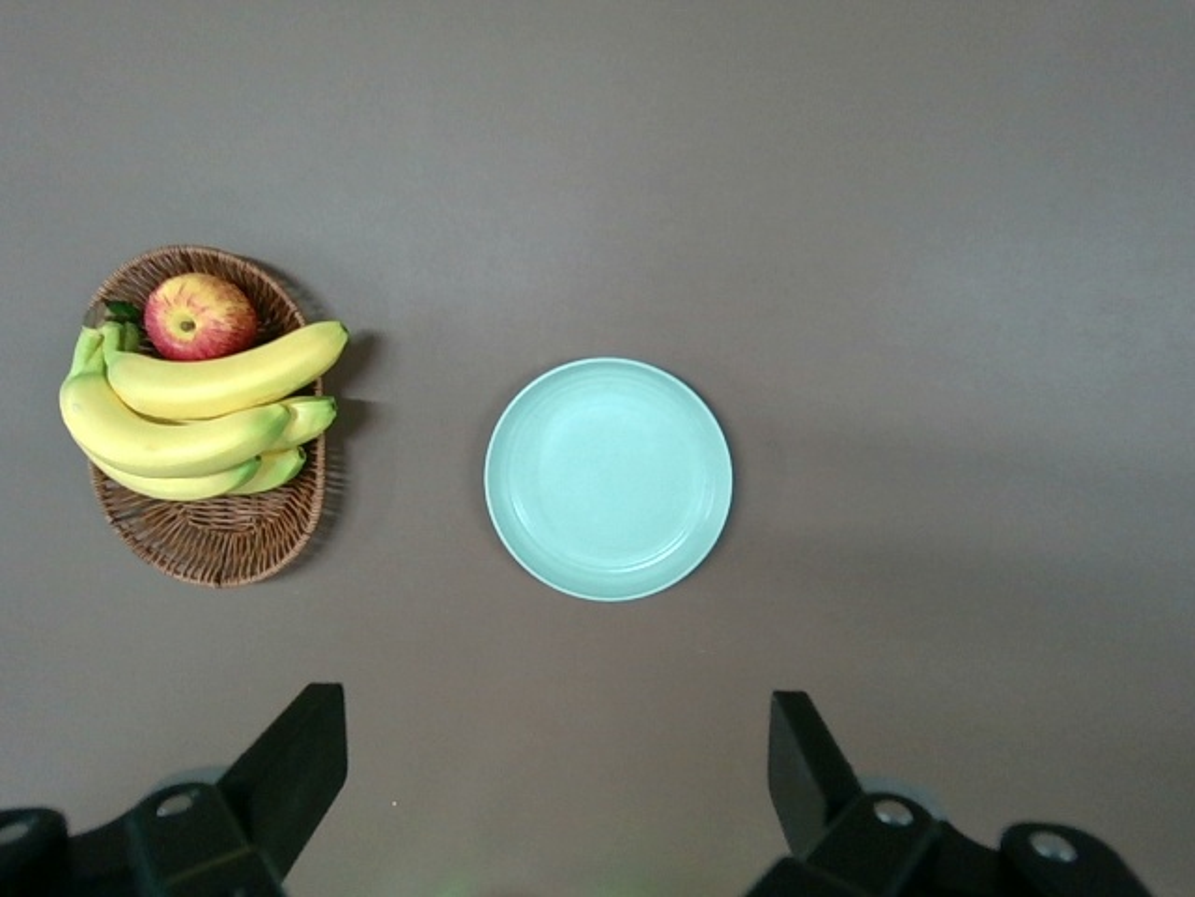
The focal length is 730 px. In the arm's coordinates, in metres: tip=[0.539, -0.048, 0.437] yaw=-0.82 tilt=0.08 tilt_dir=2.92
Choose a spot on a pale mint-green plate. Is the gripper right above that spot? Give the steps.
Pale mint-green plate: at (607, 458)
Spot straight below the gripper: (626, 461)
Offset right in the picture ≈ -0.016 m
Offset up in the picture ≈ 0.002 m
Picture right, in the arm's axes = (cos(yaw), sin(yaw)) = (cos(-0.82), sin(-0.82)) = (0.682, -0.731)
Picture up, in the arm's axes = (-sin(yaw), cos(yaw)) = (0.731, 0.682)
Move = offset right · picture right + offset up · picture up = -0.016 · (0.682, -0.731) + 0.002 · (0.731, 0.682) = (-0.009, 0.013) m
New position = tip + move = (0.539, -0.048) + (-0.009, 0.013) = (0.530, -0.035) m
Length of the move = √((-0.009)² + 0.013²) = 0.016 m
Lined up (within 0.02 m)? 0.016 < 0.02, so yes
